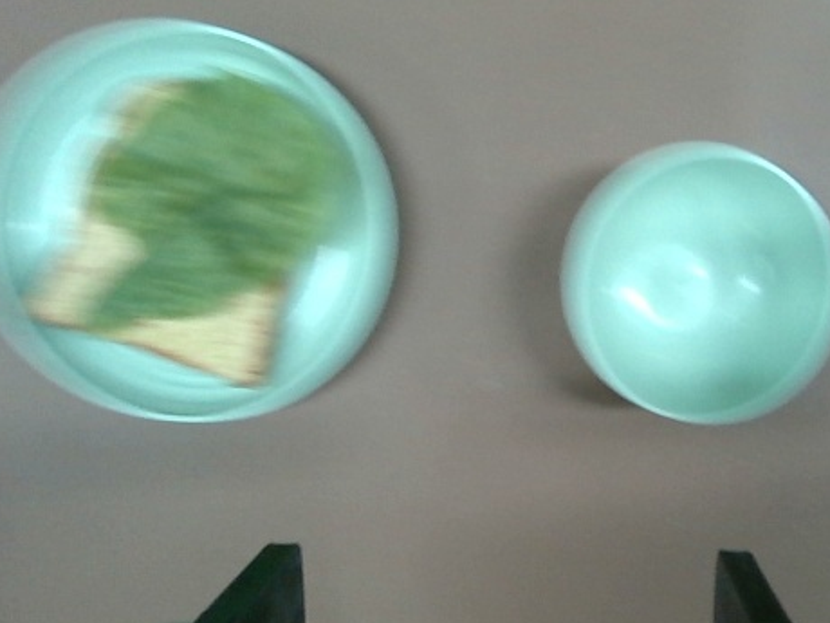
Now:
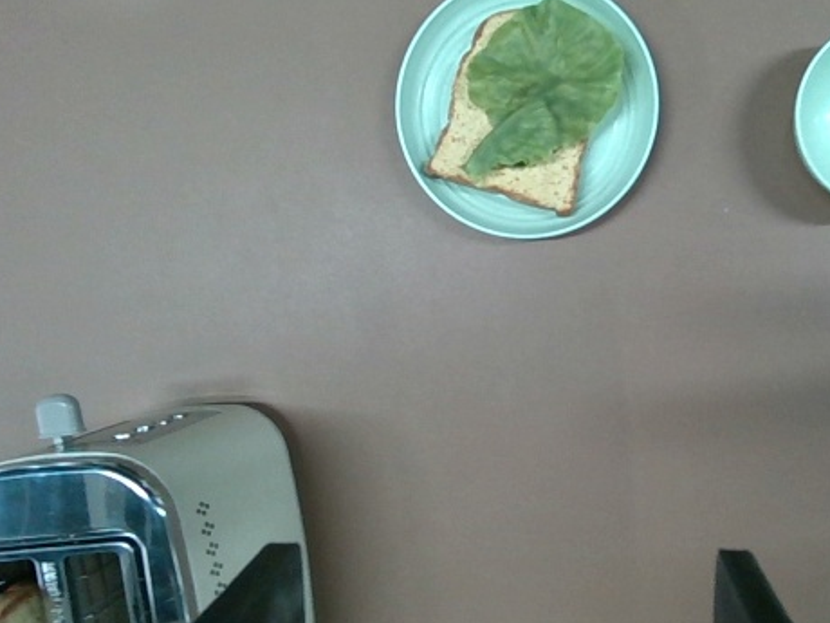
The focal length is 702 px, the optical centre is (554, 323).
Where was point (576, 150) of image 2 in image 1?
[265, 297]
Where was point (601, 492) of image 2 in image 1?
out of view
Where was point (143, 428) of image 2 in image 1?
out of view
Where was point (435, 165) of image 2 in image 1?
[42, 306]
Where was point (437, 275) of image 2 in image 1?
[62, 459]
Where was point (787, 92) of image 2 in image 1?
[581, 226]
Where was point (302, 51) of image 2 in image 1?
out of view
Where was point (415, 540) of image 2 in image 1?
out of view
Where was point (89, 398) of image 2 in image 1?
out of view
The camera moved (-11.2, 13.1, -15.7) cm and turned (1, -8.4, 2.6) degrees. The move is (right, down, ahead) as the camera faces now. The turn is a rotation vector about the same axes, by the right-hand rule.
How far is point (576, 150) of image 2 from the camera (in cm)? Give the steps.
Same point in image 1: (265, 297)
Lens distortion: small
With the camera's turn undone = (265, 297) rotated by (-1, 8.4, -2.6) degrees = (379, 320)
Shift in x = 379 − 576 = -197 px
Pixels from centre = 379 − 554 = -175 px
Depth = (focal length × move right − pixels from centre × move ahead) ÷ shift = (702 × (-11.2) − (-175) × (-15.7)) ÷ (-197) = (-7862.4 − 2747.5) ÷ (-197) = -10609.9 ÷ (-197) = 53.9 cm
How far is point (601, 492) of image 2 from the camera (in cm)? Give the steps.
Same point in image 1: out of view, so can't triangulate
Depth ≈ 57.2 cm
